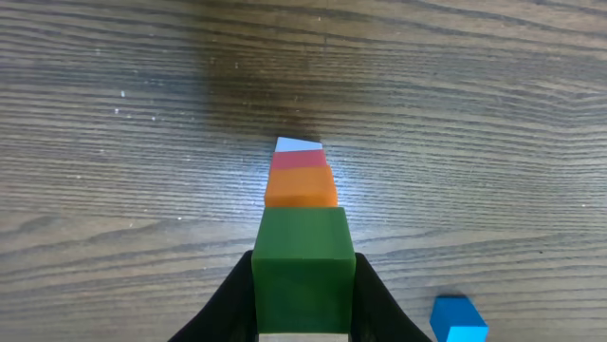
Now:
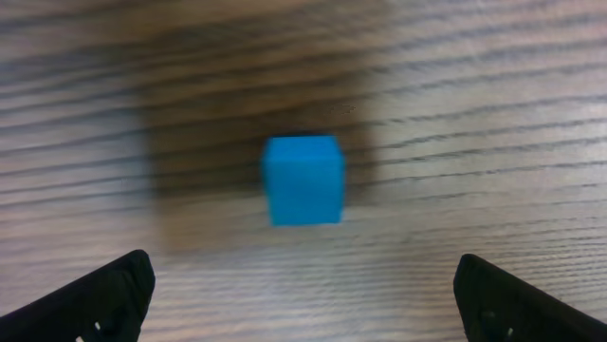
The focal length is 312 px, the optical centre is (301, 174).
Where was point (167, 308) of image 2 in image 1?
out of view
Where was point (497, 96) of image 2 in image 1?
[564, 283]
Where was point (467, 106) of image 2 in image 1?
[547, 286]
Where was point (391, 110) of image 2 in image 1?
[506, 286]
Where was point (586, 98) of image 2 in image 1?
out of view
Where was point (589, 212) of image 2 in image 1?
out of view
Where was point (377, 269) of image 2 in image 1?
out of view
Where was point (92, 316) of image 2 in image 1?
on the gripper
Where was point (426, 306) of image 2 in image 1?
out of view
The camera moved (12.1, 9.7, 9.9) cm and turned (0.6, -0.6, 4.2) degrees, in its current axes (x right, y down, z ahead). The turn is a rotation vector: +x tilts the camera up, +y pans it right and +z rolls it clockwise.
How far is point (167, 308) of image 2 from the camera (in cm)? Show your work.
In image 1: out of view, so can't triangulate
Depth ~ 15.4 cm
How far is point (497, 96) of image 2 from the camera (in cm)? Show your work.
In image 1: (564, 283)
Lens distortion: small
With the camera's turn undone = (564, 283) rotated by (-0.6, 0.6, -4.2) degrees = (578, 268)
Parallax in y = 268 - 96 = 172 px
Pixels from centre = 268 - 174 = 94 px
Depth = (focal length * move down - pixels from centre * move ahead) / parallax = (312 * 9.7 - 94 * 9.9) / 172 = (3026.4 - 930.6) / 172 = 2095.8 / 172 = 12.2 cm
